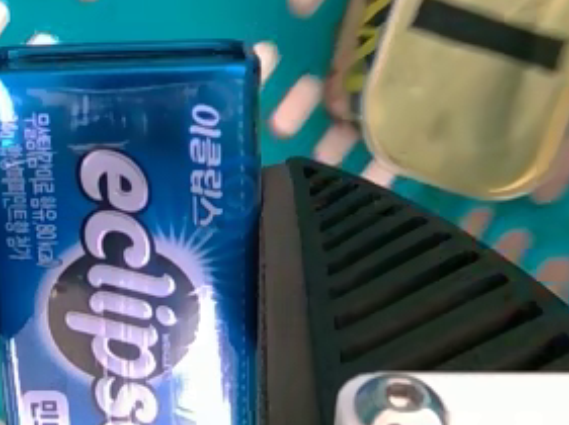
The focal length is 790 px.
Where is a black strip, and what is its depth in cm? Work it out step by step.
Pixel: (456, 23)
Endpoints: (417, 9), (559, 57)
Size in the image = √((559 - 417)² + (57 - 9)²) = 150 px
True size ≈ 4.1 cm
Depth = focal length · true size / size in the image = 790 · 4.1 / 150 = 21.6 cm
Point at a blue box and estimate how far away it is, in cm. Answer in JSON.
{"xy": [120, 164], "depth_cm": 10.9}
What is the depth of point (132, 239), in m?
0.11
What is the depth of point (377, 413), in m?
0.07
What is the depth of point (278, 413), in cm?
7.5
